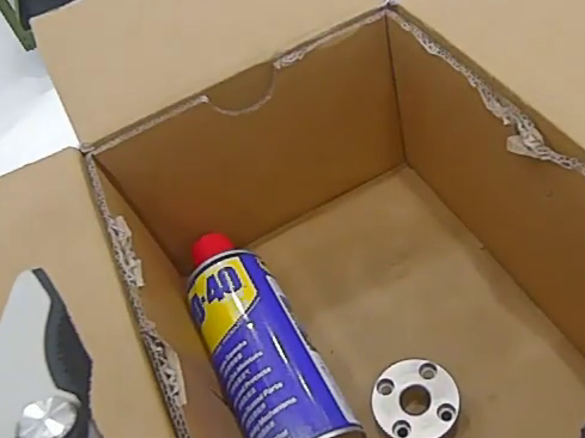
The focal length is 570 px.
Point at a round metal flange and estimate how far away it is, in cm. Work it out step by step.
Pixel: (418, 405)
Edge pixels: (372, 394), (459, 412)
Size in the image = √((459 − 372)² + (412 − 394)²) = 89 px
Actual size ≈ 5.7 cm
Distance = focal length × actual size / size in the image = 570 × 5.7 / 89 = 36.5 cm
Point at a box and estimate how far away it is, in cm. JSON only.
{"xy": [455, 172], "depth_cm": 43.0}
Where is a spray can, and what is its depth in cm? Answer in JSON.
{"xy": [302, 431], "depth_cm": 32.4}
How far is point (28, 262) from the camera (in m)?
0.304
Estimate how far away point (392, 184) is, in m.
0.498
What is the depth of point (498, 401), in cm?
37.8
